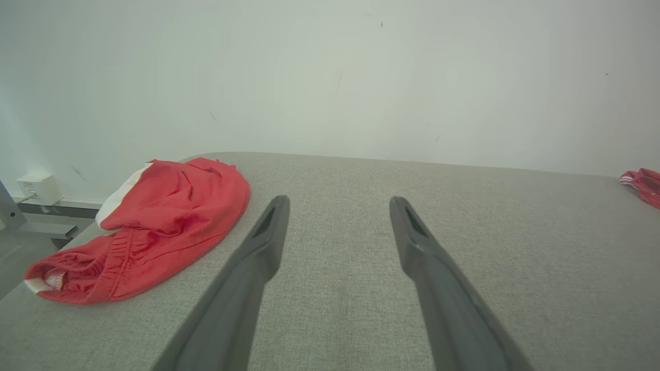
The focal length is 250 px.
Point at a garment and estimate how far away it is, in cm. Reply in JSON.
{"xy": [159, 226], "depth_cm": 23.2}
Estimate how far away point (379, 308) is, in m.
0.21
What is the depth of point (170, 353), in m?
0.05
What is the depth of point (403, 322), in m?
0.20
